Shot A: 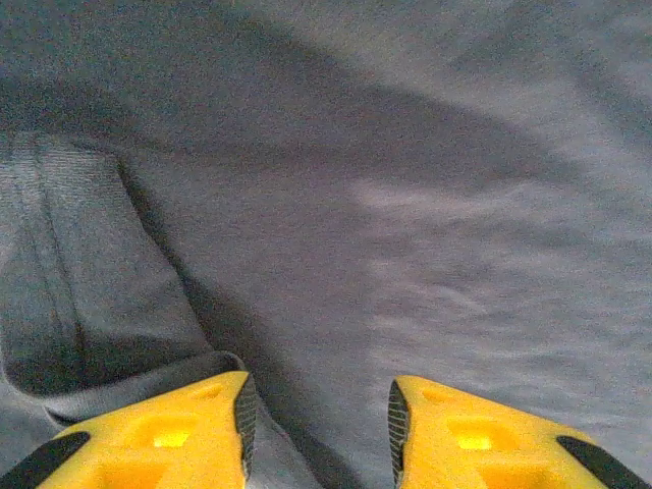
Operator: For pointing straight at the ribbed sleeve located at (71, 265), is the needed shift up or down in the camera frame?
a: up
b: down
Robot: a
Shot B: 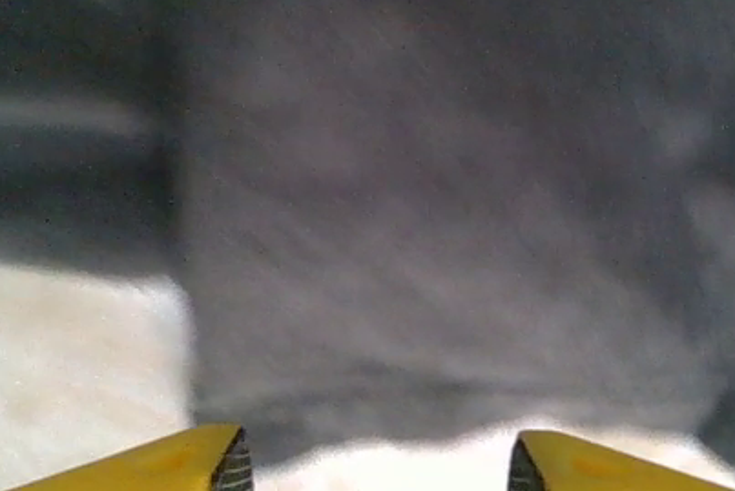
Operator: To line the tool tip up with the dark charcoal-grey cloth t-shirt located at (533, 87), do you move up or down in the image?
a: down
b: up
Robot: b
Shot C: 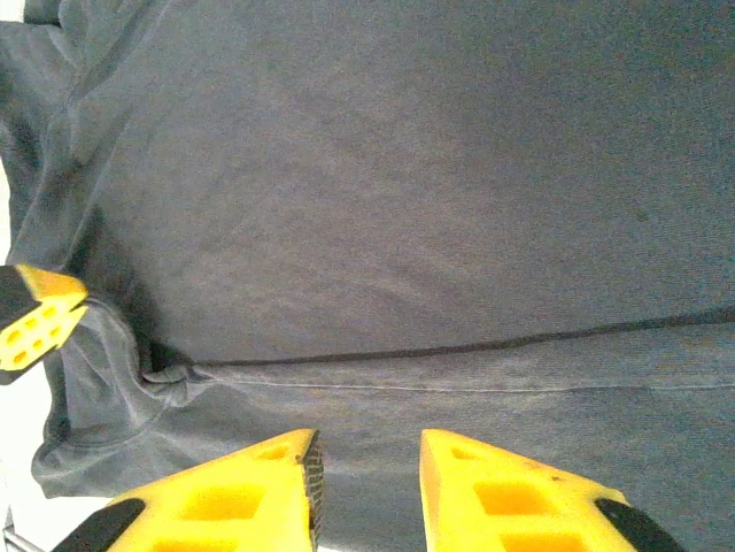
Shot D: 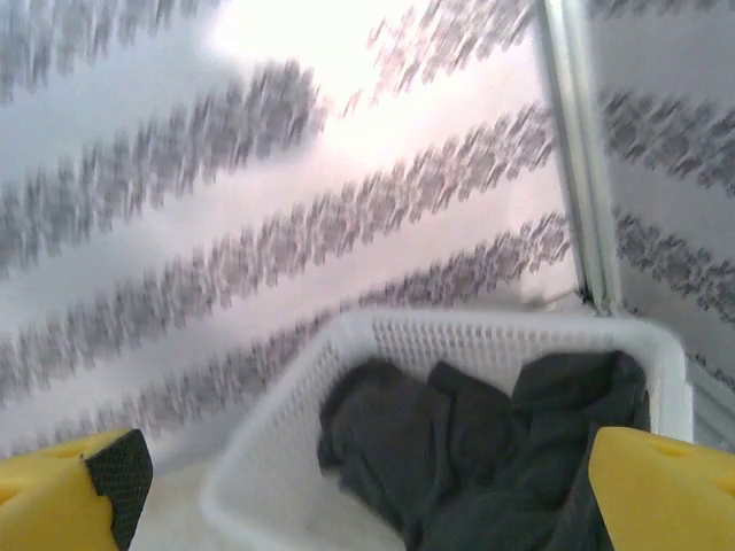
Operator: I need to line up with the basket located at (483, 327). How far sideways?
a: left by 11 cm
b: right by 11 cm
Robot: b
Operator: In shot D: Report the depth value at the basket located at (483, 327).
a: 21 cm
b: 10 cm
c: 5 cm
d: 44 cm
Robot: d
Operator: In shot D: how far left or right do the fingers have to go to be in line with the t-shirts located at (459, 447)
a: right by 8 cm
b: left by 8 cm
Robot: a
